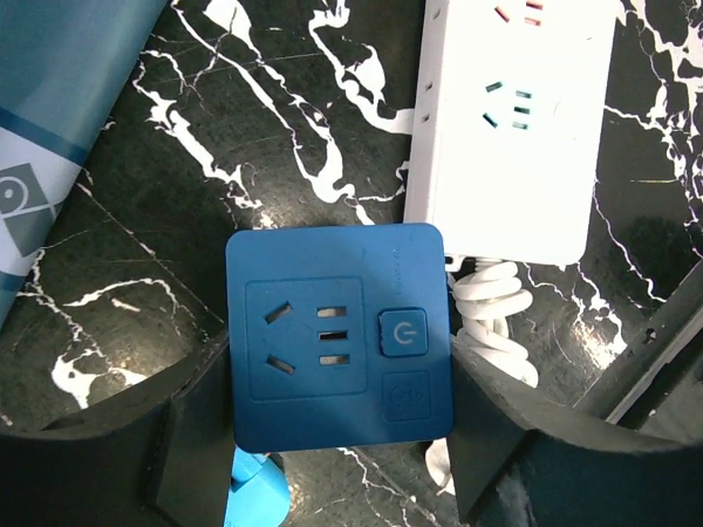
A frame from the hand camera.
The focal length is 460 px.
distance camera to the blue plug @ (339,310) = 120 mm.
